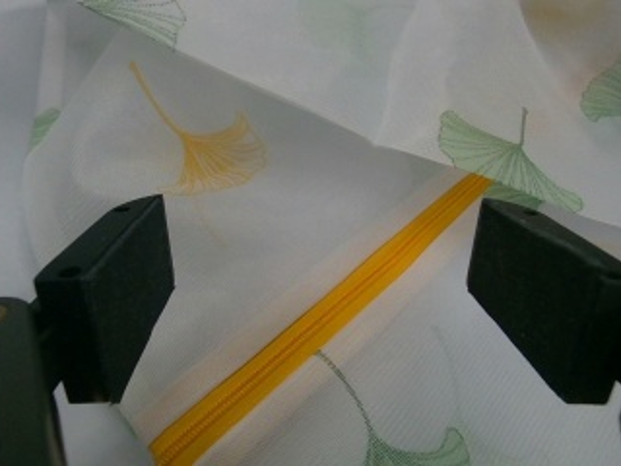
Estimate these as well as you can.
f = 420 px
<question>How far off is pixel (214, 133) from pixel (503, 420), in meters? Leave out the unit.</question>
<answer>0.148</answer>
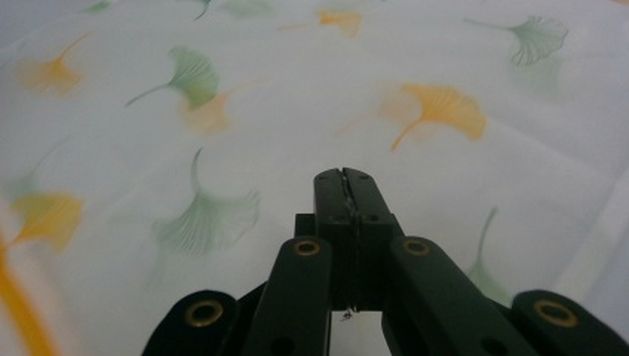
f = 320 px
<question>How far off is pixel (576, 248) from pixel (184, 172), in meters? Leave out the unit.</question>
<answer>0.198</answer>
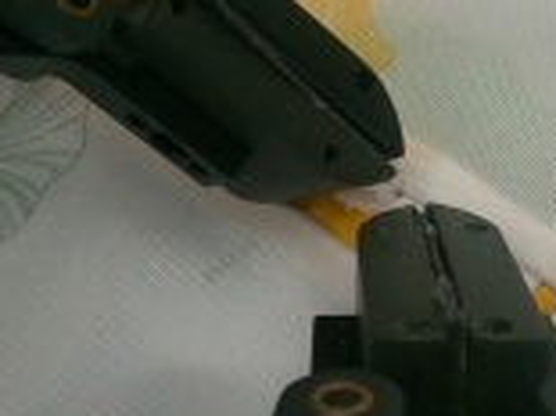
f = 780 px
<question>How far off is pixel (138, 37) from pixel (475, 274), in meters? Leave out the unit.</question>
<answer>0.050</answer>
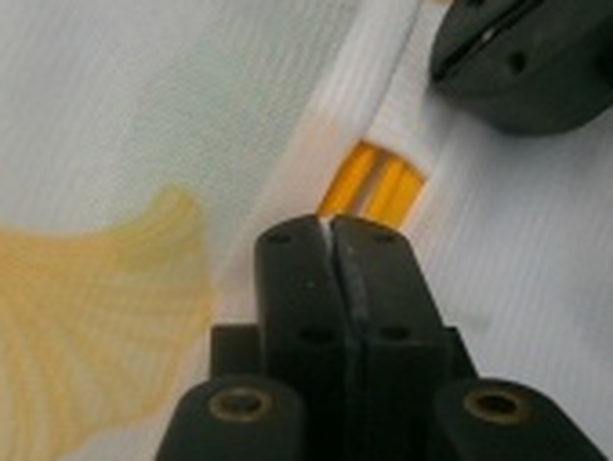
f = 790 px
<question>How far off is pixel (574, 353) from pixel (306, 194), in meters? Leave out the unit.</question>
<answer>0.046</answer>
